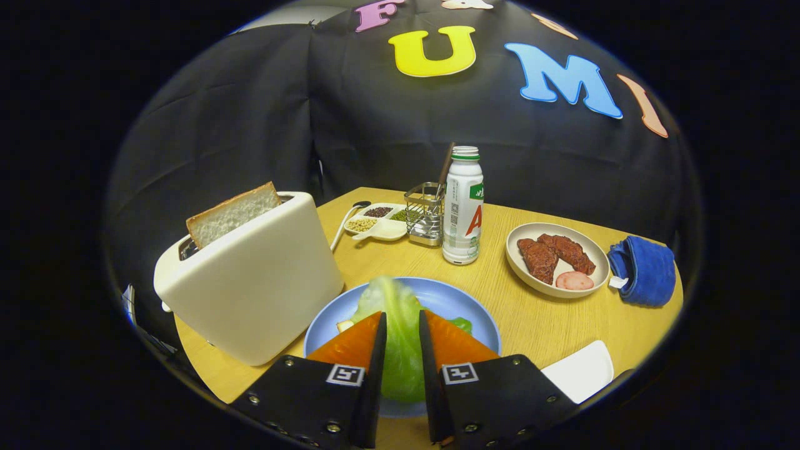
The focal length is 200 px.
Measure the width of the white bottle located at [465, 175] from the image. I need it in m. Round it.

Measured across, the white bottle located at [465, 175] comes to 0.05 m.

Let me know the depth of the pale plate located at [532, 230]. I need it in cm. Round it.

The pale plate located at [532, 230] has a depth from the camera of 37 cm.

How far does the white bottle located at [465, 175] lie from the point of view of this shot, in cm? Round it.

The z-distance from the camera to the white bottle located at [465, 175] is 25 cm.

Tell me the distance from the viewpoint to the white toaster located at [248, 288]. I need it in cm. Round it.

The depth of the white toaster located at [248, 288] is 14 cm.

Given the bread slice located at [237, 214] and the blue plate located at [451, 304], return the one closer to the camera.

In the depth comparison of the bread slice located at [237, 214] and the blue plate located at [451, 304], the closer one is the bread slice.

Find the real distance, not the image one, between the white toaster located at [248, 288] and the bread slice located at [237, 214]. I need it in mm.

As the crow flies, the white toaster located at [248, 288] to the bread slice located at [237, 214] is 87 mm.

